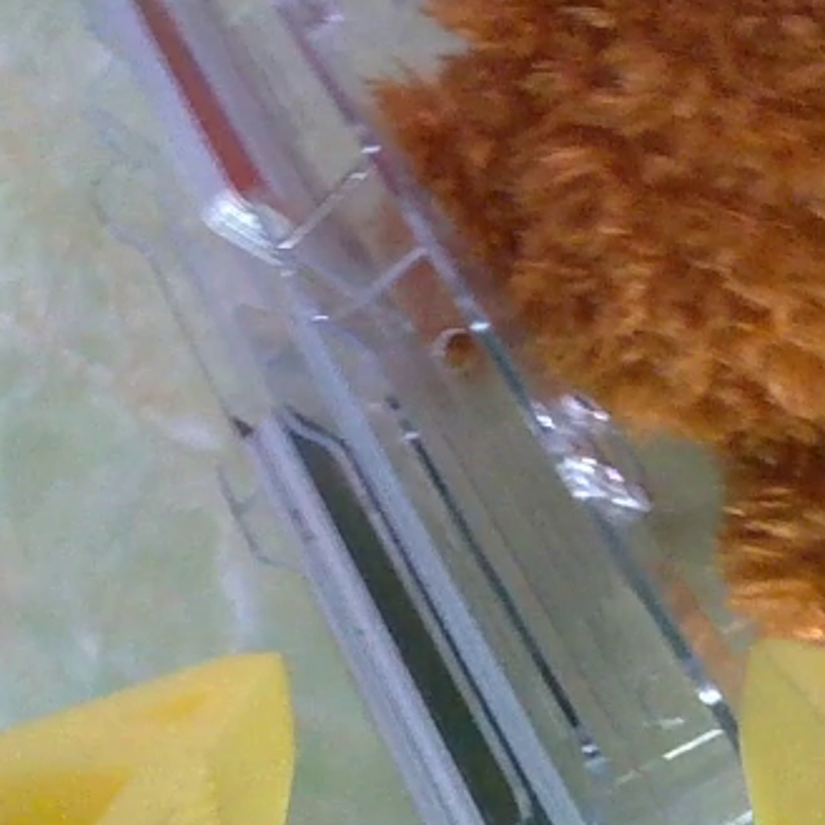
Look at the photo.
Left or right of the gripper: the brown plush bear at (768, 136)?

right

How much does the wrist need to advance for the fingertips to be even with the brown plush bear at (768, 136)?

54 millimeters

